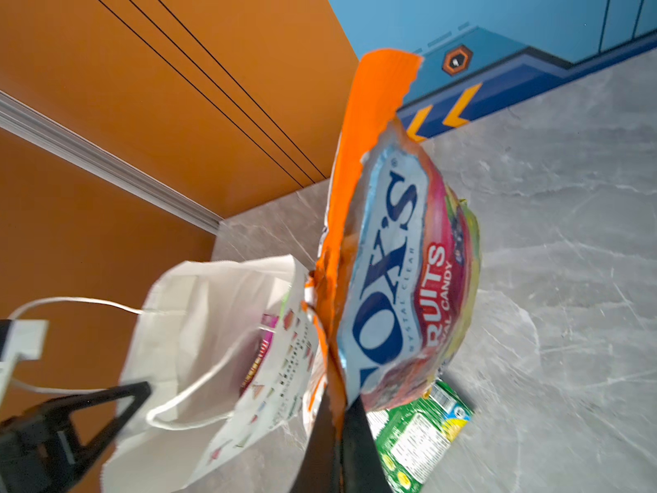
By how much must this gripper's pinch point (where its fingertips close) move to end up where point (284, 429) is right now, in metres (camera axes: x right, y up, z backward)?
(-0.078, -0.245, -0.391)

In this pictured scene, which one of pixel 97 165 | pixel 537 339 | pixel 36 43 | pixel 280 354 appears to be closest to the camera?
pixel 280 354

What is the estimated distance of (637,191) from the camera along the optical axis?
32.7cm

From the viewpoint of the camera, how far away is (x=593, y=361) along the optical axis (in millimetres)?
300

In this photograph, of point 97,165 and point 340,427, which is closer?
point 340,427

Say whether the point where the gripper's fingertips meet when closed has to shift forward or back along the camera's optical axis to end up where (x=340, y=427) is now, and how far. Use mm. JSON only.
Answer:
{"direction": "back", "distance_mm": 22}

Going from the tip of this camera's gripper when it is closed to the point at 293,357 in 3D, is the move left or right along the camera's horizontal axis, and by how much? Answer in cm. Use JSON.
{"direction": "left", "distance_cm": 3.9}

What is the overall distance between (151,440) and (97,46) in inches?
21.37

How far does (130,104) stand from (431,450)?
734mm

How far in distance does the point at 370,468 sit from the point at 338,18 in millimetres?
480

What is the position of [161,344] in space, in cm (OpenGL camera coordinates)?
(-18.7, -10.2, -32.3)

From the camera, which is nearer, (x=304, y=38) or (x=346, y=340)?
(x=346, y=340)

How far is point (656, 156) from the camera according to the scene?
1.076ft

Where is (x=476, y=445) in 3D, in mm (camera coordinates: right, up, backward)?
(181, -226, -335)

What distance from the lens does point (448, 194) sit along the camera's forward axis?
111 millimetres

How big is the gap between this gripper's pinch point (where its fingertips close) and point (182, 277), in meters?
0.285

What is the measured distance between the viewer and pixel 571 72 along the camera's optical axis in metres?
0.424

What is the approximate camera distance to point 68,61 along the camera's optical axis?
1.561ft

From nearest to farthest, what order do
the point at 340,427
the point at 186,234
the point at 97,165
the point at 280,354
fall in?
the point at 340,427 < the point at 280,354 < the point at 97,165 < the point at 186,234

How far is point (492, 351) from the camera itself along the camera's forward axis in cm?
35.7

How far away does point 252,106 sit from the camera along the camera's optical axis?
0.526m

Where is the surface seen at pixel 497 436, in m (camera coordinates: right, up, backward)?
(0.202, -0.210, -0.326)

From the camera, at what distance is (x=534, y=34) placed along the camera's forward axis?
0.384 metres

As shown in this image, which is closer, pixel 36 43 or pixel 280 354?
pixel 280 354

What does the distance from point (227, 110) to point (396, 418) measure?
22.32 inches

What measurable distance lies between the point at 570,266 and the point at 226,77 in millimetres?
586

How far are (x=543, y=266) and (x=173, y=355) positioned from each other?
0.475 m
